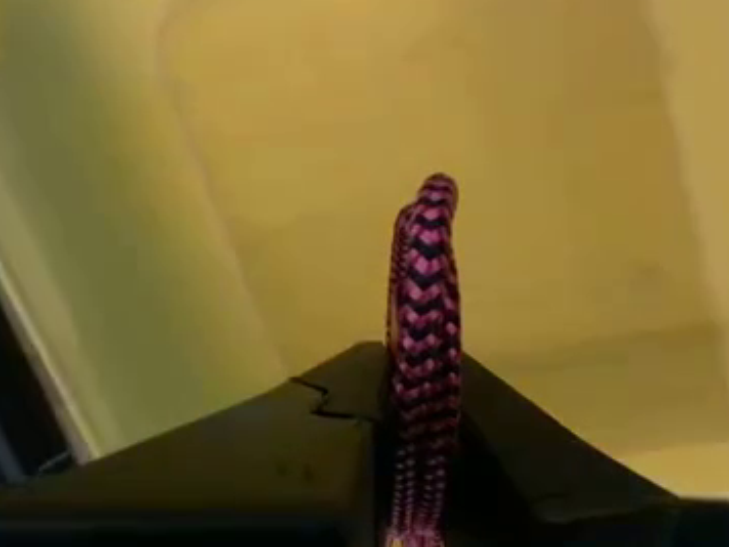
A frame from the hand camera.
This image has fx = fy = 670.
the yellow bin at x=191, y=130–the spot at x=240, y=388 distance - 7.4 centimeters
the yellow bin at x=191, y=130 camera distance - 16.8 centimeters
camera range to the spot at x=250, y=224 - 17.4 centimeters
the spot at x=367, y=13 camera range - 15.1 centimeters
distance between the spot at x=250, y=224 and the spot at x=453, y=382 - 10.7 centimeters
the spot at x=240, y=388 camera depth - 19.0 centimeters
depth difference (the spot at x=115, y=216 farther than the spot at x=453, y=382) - 9.1 centimeters
